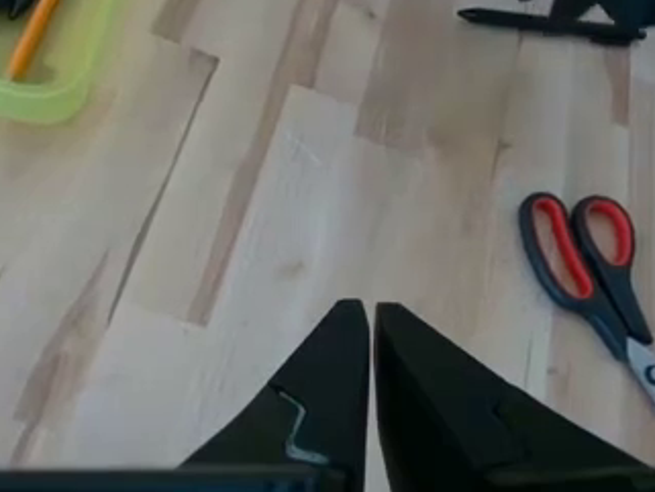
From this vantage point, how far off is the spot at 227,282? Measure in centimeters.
about 32.9 centimeters
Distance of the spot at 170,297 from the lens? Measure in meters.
about 0.320 meters
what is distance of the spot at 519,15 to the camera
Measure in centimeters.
about 45.2 centimeters
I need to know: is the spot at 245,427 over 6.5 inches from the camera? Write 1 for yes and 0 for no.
0
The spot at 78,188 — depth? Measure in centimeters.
about 32.8 centimeters
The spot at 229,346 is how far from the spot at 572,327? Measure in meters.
about 0.189 meters
